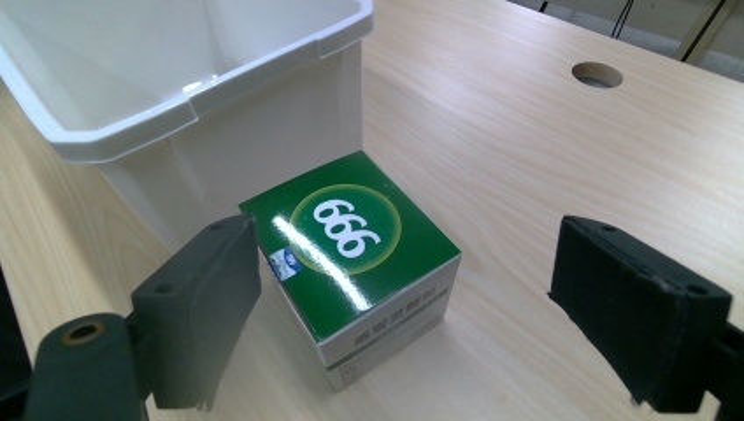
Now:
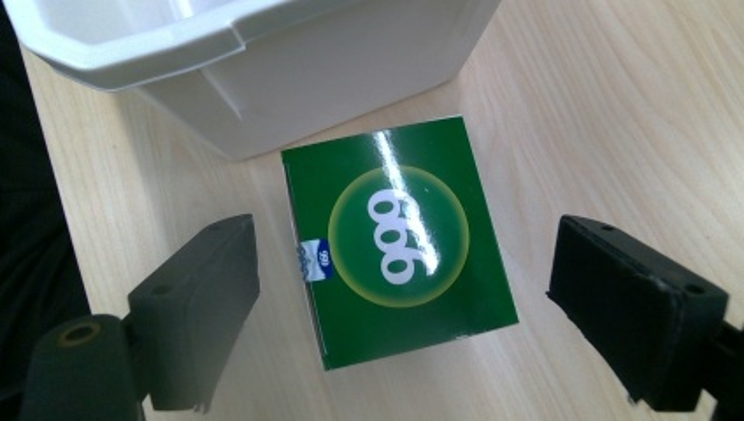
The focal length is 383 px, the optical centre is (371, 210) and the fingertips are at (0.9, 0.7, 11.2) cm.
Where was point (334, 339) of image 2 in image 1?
[316, 315]
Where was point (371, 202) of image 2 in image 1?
[316, 212]
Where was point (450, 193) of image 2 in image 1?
[373, 191]
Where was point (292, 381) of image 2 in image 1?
out of view
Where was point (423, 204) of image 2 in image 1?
[356, 203]
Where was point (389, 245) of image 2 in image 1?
[339, 234]
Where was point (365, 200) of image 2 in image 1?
[311, 212]
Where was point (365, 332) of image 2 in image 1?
[341, 299]
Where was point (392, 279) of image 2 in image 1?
[349, 255]
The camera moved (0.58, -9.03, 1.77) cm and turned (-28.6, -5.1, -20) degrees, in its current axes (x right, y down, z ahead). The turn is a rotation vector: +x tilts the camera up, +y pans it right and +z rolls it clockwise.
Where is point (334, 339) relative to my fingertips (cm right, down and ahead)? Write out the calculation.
Same point in image 1: (316, 315)
Lens distortion: small
With the camera's turn undone = (316, 315) rotated by (28.6, 5.1, 20) degrees = (352, 104)
Disparity in y = 104 − 339 = -235 px
Pixels from centre = 104 − 210 = -106 px
Depth = (focal length × move down − pixels from centre × move ahead) ÷ disparity = (383 × (-9.03) − (-106) × 1.77) ÷ (-235) = (-3458.49 − (-187.62)) ÷ (-235) = -3270.87 ÷ (-235) = 13.9 cm
Right of the camera = (x − centre x) × depth ÷ focal length = (334 − 371) × 13.9 ÷ 383 = -1.3 cm
Down from the camera = (y − centre y) × depth ÷ focal length = (339 − 210) × 13.9 ÷ 383 = 4.7 cm
Offset = (right, down, depth) − fingertips = (-1.3, 4.7, 13.9) − (0.9, 0.7, 11.2) = (-2.2, 4.0, 2.7) cm
Between the fingers? no
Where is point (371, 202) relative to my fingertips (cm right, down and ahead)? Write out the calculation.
Same point in image 1: (316, 212)
Lens distortion: small
With the camera's turn undone = (316, 212) rotated by (28.6, 5.1, 20) degrees = (385, -8)
Disparity in y = -8 − 202 = -210 px
Pixels from centre = -8 − 210 = -218 px
Depth = (focal length × move down − pixels from centre × move ahead) ÷ disparity = (383 × (-9.03) − (-218) × 1.77) ÷ (-210) = (-3458.49 − (-385.86)) ÷ (-210) = -3072.63 ÷ (-210) = 14.6 cm
Right of the camera = (x − centre x) × depth ÷ focal length = (371 − 371) × 14.6 ÷ 383 = 0.0 cm
Down from the camera = (y − centre y) × depth ÷ focal length = (202 − 210) × 14.6 ÷ 383 = -0.3 cm
Offset = (right, down, depth) − fingertips = (0.0, -0.3, 14.6) − (0.9, 0.7, 11.2) = (-0.9, -1.0, 3.4) cm
Between the fingers? no
